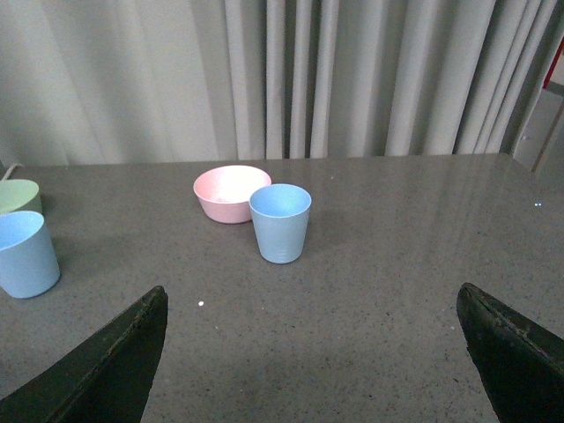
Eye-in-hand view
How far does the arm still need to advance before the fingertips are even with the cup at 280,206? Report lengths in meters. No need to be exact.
0.34 m
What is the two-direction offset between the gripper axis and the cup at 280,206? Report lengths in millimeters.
Left: 11 mm, down: 155 mm
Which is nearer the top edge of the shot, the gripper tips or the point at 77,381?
The gripper tips
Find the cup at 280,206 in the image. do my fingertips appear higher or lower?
Lower
